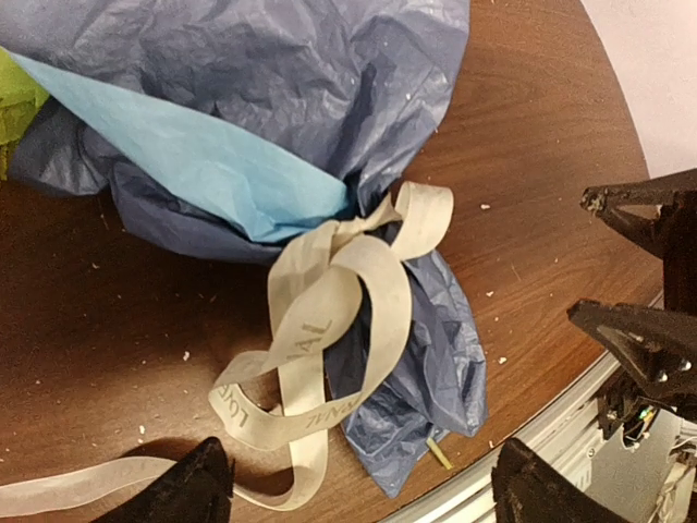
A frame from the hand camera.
farther from lens, the spot at (635, 174) or the spot at (327, 389): The spot at (635, 174)
proximity winner the spot at (303, 277) vs the spot at (581, 83): The spot at (303, 277)
the spot at (184, 429) z-depth: 7 inches
depth to the spot at (344, 386): 6 inches
the spot at (524, 312) distance from lens: 11 inches
